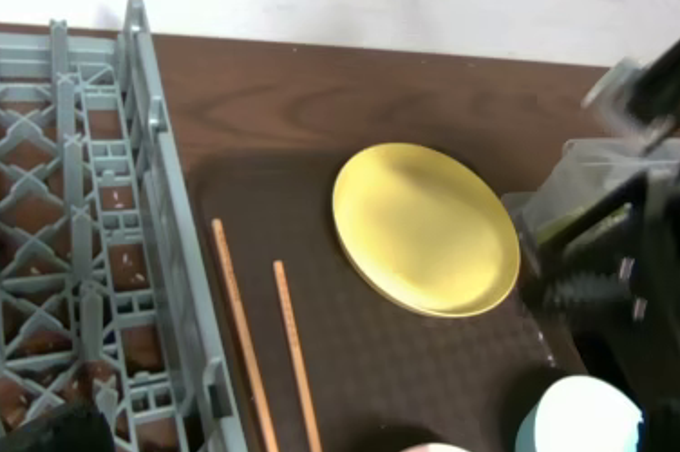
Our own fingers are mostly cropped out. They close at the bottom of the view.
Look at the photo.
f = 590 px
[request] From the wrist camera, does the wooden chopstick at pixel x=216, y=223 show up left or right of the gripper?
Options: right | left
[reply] left
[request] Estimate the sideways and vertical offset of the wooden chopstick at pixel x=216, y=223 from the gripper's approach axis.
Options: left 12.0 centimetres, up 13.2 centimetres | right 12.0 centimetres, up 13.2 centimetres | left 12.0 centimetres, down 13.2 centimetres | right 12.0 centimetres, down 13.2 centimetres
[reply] left 12.0 centimetres, down 13.2 centimetres
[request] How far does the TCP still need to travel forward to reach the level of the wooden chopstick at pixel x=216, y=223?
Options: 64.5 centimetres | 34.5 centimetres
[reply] 34.5 centimetres
